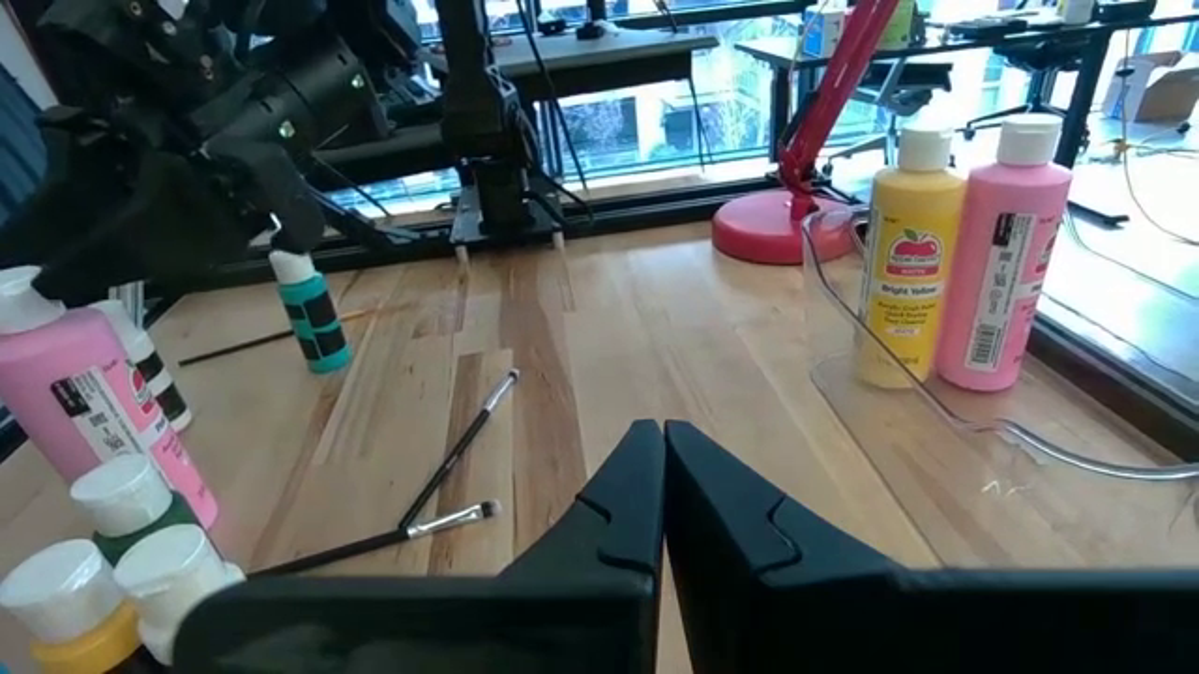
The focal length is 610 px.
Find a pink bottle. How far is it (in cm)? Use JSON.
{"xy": [1018, 190], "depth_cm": 32.4}
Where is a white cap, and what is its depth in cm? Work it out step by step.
Location: (60, 592)
Endpoints: (34, 556), (87, 631)
Apparent size = √((87 - 34)² + (631 - 556)²) = 92 px
True size ≈ 3.2 cm
Distance from the camera = focal length · true size / apparent size = 610 · 3.2 / 92 = 21.2 cm
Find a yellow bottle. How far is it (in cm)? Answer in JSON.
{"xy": [918, 197], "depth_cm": 33.4}
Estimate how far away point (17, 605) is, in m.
0.192
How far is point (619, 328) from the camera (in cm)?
50.6
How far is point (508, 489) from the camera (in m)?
0.354
